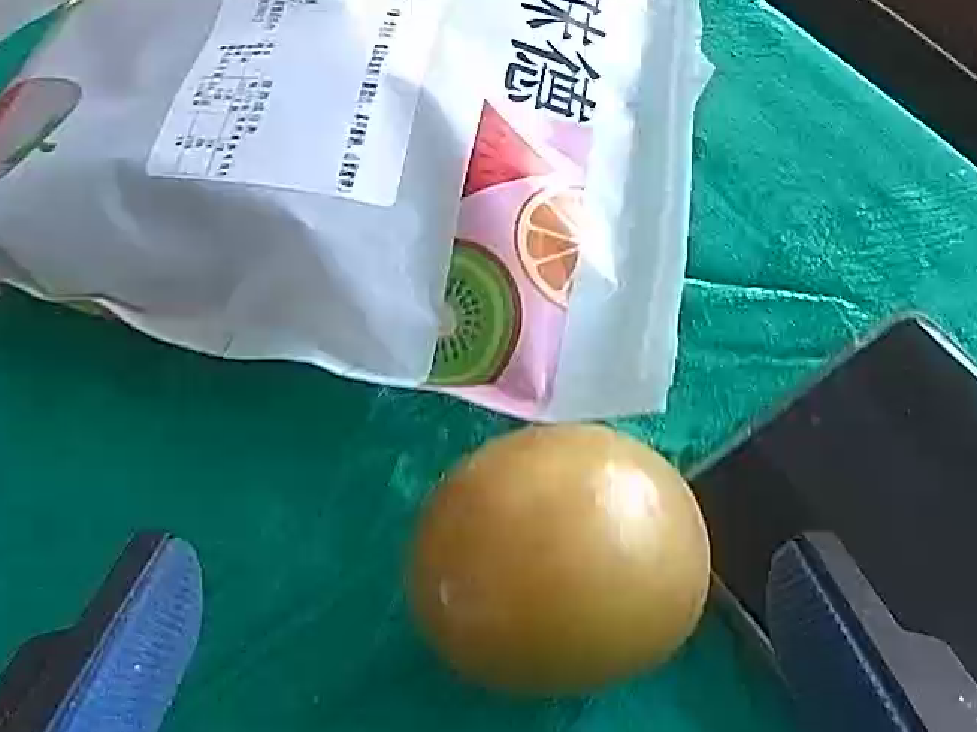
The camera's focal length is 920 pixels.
Q1. Which direction, right or left, would a robot push the snack bag seen at (x=372, y=172) to get it to the yellow fruit seen at (x=559, y=578)?
A1. right

Q2. Given a 2 cm finger opening, is the yellow fruit seen at (x=559, y=578) narrow enough? Return a boolean.
A2. False

Q3. Camera-relative depth: does the yellow fruit seen at (x=559, y=578) move closer or farther to get to the snack bag seen at (x=372, y=172)?
A3. farther

Q4. Take the yellow fruit seen at (x=559, y=578) as the reference point: in the frame, is the snack bag seen at (x=372, y=172) up or down from it?
A4. up

